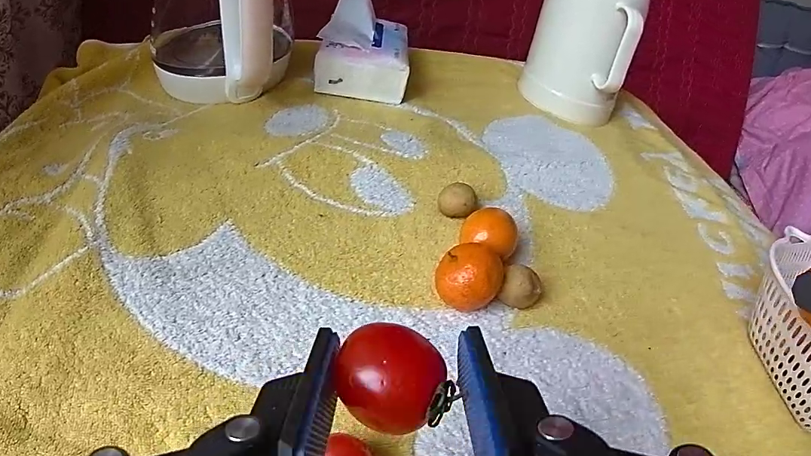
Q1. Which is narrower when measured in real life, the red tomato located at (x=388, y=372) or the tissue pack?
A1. red tomato

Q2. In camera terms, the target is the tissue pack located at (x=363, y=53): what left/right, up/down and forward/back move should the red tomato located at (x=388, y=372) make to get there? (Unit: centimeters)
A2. left 3.2 / up 20.0 / forward 32.8

